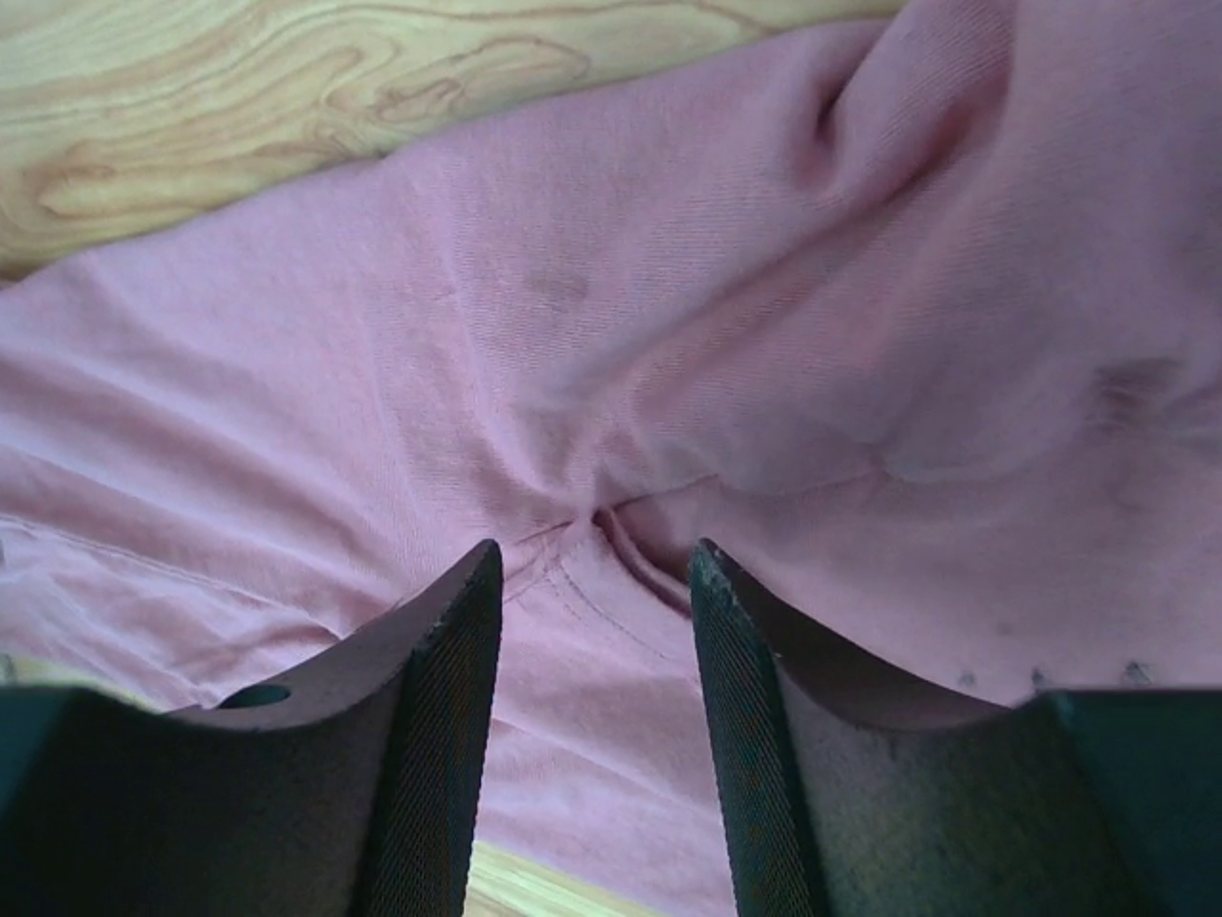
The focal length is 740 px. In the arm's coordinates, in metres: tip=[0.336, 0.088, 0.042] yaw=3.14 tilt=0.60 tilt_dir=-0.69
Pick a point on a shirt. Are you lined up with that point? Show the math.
Shirt: pixel (573, 287)
Going straight down, the gripper lands at: (640, 508)
Gap right in the picture ≈ -0.011 m
Gap up in the picture ≈ 0.050 m
Picture right, in the arm's axes = (cos(yaw), sin(yaw)) = (cos(3.14), sin(3.14)) = (-1.000, 0.002)
Picture up, in the arm's axes = (-sin(yaw), cos(yaw)) = (-0.002, -1.000)
Move = gap right × picture right + gap up × picture up = -0.011 × (-1.000, 0.002) + 0.050 × (-0.002, -1.000) = (0.011, -0.050) m
New position = tip + move = (0.336, 0.088) + (0.011, -0.050) = (0.347, 0.038) m
Distance to move = √(0.011² + (-0.050)²) = 0.051 m
Lined up (within 0.02 m)? 0.051 ≥ 0.02, so no
